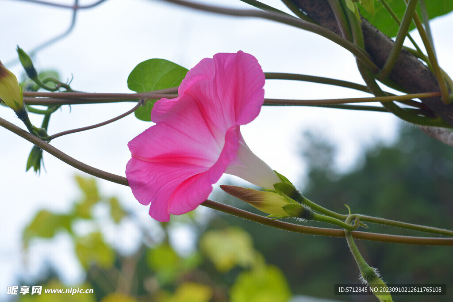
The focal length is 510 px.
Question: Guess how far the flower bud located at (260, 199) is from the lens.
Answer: about 168 mm

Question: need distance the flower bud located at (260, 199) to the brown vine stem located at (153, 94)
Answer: about 52 mm

